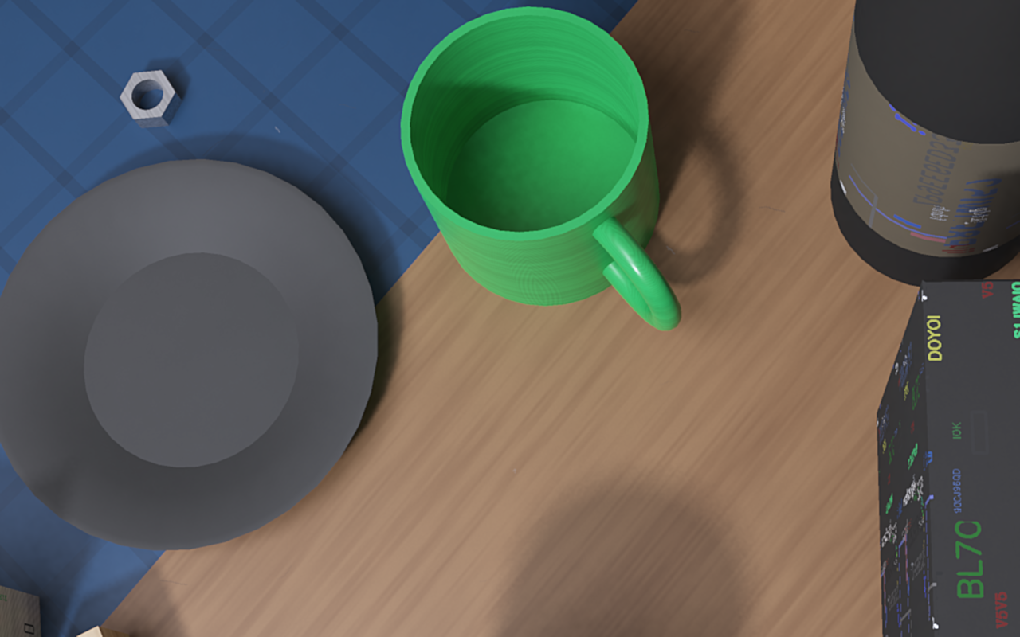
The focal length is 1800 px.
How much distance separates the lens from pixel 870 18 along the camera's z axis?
0.488 metres

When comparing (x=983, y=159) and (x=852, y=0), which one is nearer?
(x=983, y=159)

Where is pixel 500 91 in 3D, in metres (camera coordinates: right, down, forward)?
(-0.003, -0.084, 0.667)

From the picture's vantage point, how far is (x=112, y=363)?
679mm

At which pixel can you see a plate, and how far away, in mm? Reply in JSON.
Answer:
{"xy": [183, 354], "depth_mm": 677}

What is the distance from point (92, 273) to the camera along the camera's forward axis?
0.684m

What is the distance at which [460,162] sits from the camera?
2.239ft

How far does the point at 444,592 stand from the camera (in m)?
0.645

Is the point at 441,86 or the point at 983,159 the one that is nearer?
the point at 983,159

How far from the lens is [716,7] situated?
27.16 inches

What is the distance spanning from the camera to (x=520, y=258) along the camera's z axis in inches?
24.00

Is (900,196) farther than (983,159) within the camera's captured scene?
Yes

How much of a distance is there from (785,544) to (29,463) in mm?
275

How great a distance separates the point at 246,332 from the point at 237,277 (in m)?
0.022

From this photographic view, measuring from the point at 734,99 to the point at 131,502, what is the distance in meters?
0.269

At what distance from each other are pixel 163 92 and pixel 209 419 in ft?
0.429

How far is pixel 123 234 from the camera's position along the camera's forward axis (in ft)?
2.246

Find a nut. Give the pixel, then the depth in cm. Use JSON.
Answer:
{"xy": [144, 86], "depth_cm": 70.7}

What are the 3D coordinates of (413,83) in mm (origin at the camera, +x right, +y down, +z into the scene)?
(-33, -80, 609)
